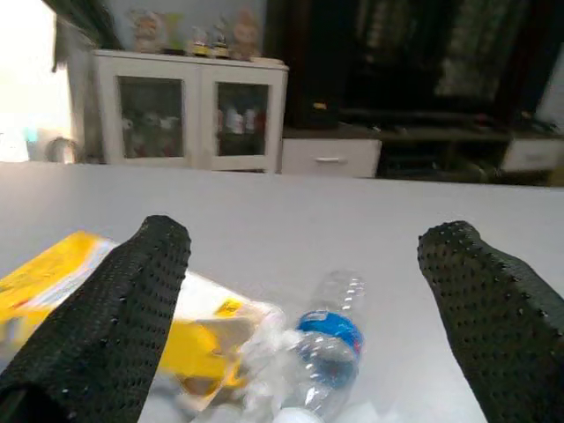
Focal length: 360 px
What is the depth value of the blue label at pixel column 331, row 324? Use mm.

267 millimetres

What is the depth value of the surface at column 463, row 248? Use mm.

85 millimetres

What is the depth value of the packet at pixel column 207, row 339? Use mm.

224 millimetres

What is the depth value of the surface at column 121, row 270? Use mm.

67 millimetres

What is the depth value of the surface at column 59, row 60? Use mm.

1318 millimetres

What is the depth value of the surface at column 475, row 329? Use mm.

76 millimetres

